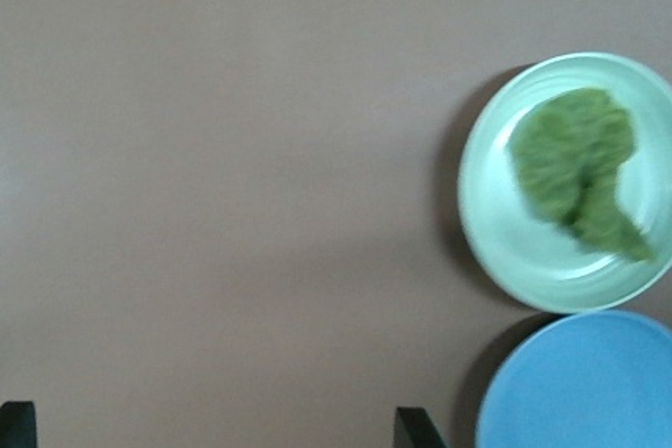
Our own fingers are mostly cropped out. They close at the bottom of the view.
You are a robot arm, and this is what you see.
Input: Before grasping the wrinkly green lettuce @ (570, 144), what lateral and vertical alignment move is needed?
Output: 0.254 m right / 0.083 m up
Input: Determine if the plate @ (525, 251) is positioned left of the end effector. Write 1 for yes and 0 for no.
Output: 0
Input: Quick check: fingertips to the wrinkly green lettuce @ (570, 144), along the approach axis, how far?
Output: 0.310 m
Input: Moving forward 0.6 m along where it's aimed, does the hand stay short of the plate @ (525, 251)? Write 1 for yes and 0 for no.
Output: 0
